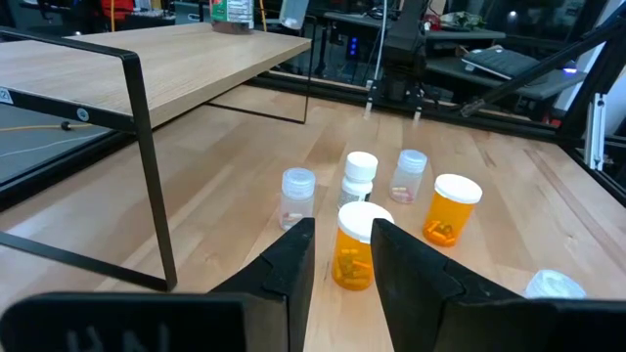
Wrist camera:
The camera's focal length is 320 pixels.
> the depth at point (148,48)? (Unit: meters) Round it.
0.32 metres
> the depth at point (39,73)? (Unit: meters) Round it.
0.21 metres
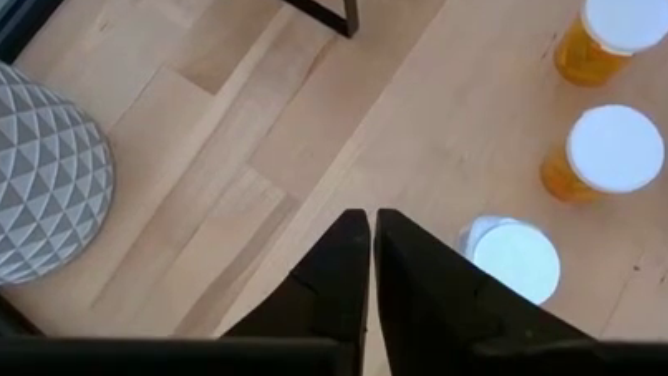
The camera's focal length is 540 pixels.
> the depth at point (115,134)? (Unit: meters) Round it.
0.36 metres
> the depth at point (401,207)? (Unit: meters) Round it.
0.34 metres
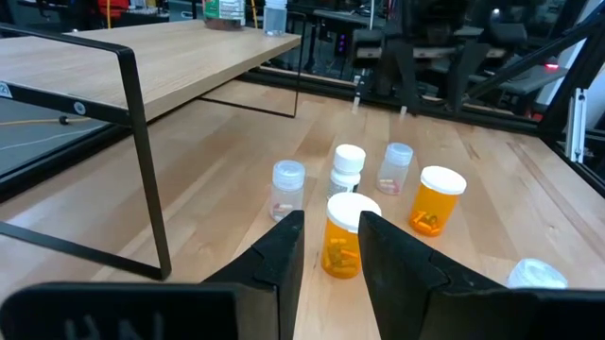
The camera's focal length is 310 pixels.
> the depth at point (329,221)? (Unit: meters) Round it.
0.25 metres
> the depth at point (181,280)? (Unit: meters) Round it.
0.25 metres
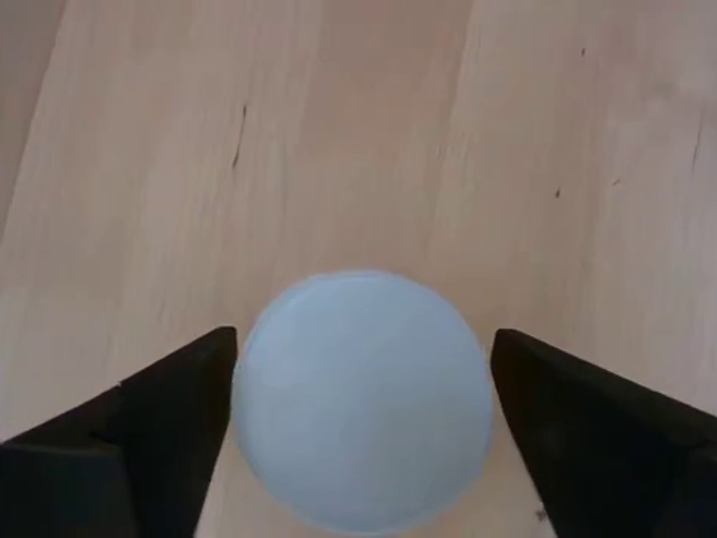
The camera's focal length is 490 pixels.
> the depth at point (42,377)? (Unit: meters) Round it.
0.15 metres
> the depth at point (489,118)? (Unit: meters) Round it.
0.16 metres
